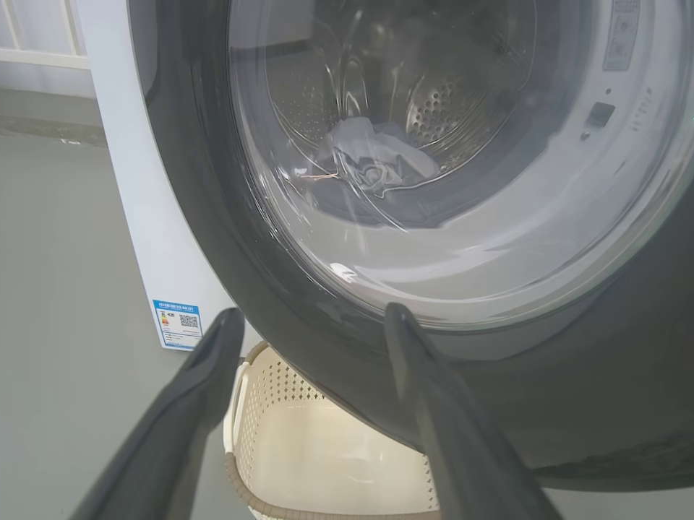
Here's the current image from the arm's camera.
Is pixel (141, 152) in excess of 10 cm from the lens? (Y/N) Y.
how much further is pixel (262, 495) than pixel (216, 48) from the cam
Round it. The extra depth of pixel (262, 495) over pixel (216, 48) is 17 cm.
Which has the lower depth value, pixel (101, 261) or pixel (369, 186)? Of pixel (101, 261) and pixel (369, 186), the lower depth value goes to pixel (369, 186).
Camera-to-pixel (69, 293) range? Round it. The z-distance from the camera to pixel (69, 293) is 60 cm.
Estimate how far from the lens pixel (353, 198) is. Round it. The distance from the camera to pixel (353, 198) is 41 cm.
